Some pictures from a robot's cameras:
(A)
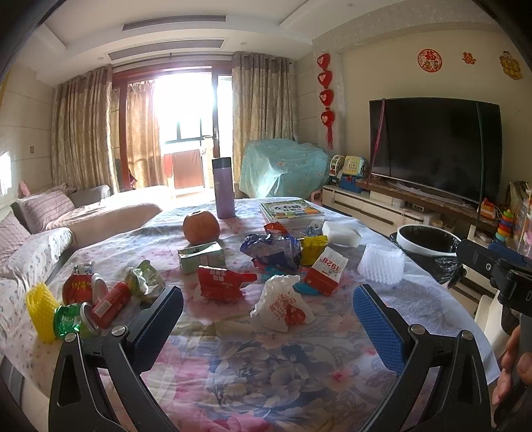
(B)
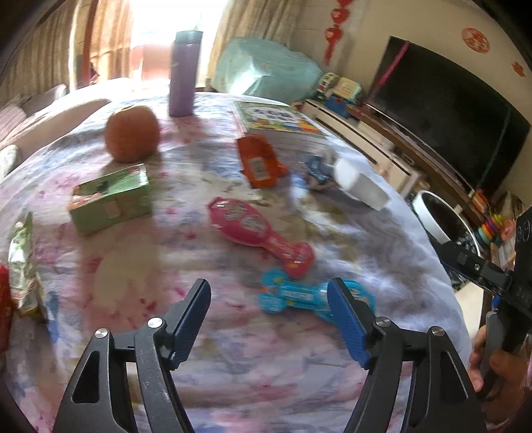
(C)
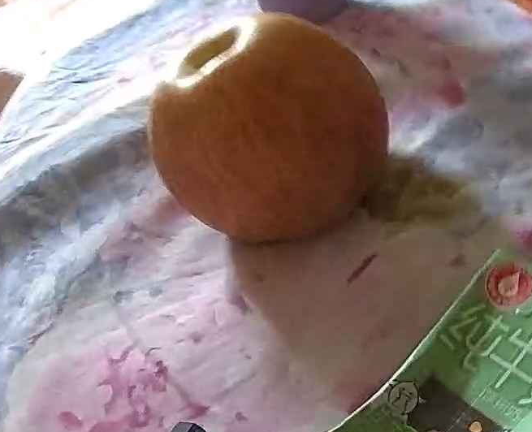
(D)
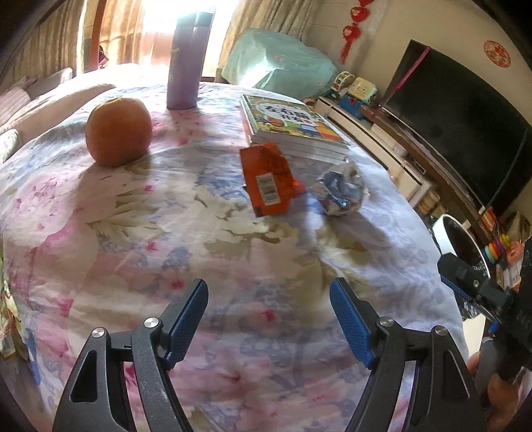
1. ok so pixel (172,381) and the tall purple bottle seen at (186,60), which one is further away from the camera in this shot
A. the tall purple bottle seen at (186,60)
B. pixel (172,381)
A.
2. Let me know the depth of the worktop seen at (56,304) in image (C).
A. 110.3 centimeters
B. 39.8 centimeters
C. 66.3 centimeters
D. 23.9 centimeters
D.
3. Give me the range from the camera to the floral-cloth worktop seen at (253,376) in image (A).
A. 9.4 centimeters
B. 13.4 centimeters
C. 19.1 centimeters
C.
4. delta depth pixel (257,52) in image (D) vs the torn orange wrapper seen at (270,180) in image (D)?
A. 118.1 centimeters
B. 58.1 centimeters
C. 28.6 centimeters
A.
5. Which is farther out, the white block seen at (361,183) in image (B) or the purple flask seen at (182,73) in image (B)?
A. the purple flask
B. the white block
A.
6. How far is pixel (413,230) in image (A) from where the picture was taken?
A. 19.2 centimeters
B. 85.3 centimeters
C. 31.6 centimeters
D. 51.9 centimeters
D.
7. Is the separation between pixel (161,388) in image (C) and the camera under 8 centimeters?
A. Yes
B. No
B.
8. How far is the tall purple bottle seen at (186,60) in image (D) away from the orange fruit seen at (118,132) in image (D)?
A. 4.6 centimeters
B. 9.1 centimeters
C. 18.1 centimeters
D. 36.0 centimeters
C.
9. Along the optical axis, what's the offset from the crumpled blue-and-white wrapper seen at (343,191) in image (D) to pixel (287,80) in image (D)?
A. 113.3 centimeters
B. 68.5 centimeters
A.
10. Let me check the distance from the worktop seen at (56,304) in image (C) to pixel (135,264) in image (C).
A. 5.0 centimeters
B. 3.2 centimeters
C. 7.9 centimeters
A.
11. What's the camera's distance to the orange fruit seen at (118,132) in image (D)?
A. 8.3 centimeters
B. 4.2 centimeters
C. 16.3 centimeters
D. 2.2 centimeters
C.
